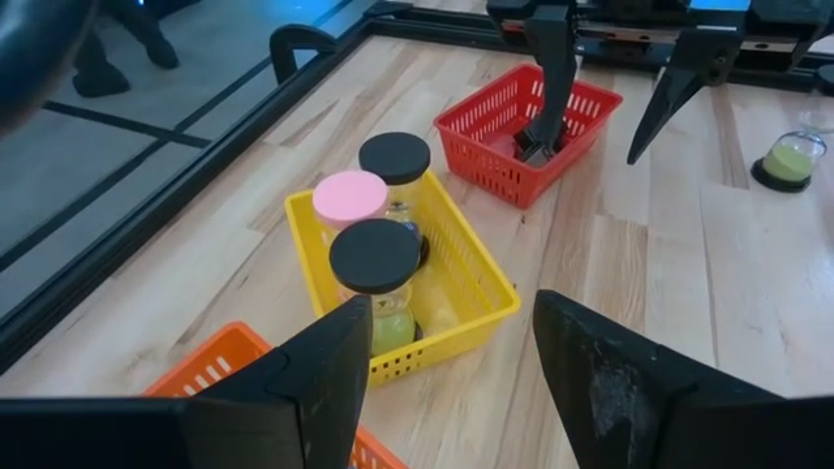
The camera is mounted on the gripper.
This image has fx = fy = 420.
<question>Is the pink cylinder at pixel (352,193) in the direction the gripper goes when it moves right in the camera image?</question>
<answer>no</answer>
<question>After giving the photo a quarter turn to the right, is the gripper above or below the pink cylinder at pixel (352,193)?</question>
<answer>below</answer>
